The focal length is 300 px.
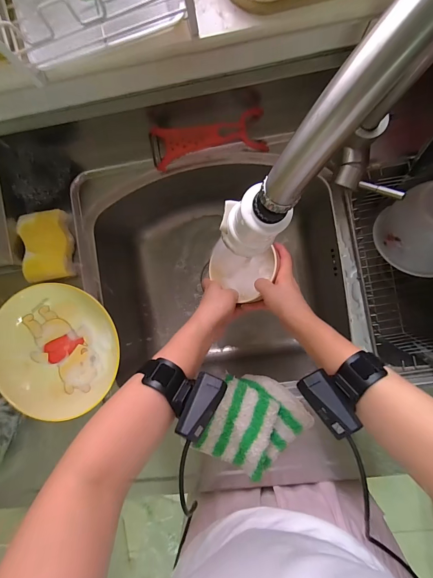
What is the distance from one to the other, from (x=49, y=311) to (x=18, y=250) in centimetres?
10.4

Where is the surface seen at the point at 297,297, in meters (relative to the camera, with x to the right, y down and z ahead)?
(0.108, 0.012, 0.397)

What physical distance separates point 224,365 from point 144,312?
0.688ft

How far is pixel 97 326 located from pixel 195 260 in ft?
0.876

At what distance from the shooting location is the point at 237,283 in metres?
0.493

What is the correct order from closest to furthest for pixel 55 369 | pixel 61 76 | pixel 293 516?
pixel 61 76 → pixel 293 516 → pixel 55 369

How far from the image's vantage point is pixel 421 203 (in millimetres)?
450

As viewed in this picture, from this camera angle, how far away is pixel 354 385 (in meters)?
0.328

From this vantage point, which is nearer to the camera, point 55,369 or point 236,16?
point 236,16

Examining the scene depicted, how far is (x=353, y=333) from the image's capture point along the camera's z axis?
18.15 inches

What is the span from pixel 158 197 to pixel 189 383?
41.5 centimetres

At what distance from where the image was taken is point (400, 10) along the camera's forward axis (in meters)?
0.115

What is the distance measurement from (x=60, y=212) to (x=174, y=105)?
23.8 cm

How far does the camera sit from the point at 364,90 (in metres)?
0.129

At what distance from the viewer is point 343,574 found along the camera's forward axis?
0.754 feet

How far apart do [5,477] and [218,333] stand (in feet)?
1.573

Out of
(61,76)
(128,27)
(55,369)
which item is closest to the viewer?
(128,27)

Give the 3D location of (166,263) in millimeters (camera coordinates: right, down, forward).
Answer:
(-108, -56, 653)

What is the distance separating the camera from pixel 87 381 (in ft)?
1.529

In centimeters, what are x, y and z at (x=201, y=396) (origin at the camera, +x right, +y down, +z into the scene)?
(-1.6, 11.8, 32.7)

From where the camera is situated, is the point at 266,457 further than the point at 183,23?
Yes

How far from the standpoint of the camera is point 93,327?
46.9 cm

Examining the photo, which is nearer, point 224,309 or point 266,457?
point 224,309
